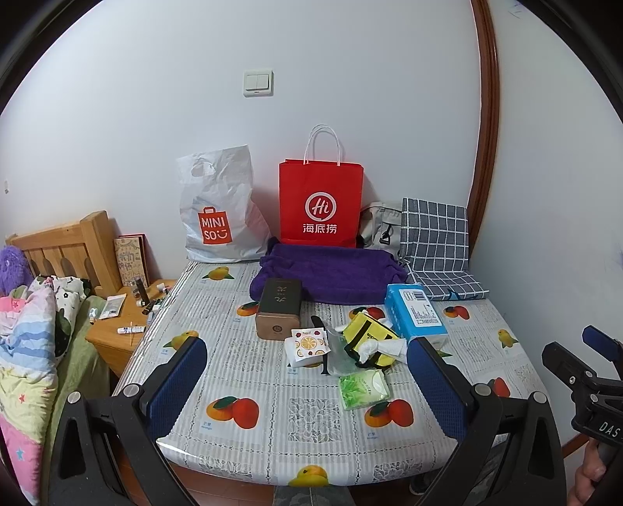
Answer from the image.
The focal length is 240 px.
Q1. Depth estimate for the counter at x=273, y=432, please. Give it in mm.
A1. Roughly 291 mm.

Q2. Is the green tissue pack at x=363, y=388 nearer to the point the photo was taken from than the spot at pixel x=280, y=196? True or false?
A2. True.

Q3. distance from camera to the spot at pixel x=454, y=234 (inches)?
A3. Roughly 25.8 in.

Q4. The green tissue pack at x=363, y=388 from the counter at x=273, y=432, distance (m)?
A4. Roughly 0.156 m.

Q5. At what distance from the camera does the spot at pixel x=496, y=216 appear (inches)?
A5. Roughly 25.7 in.

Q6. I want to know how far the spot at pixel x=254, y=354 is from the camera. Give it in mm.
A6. Roughly 417 mm.

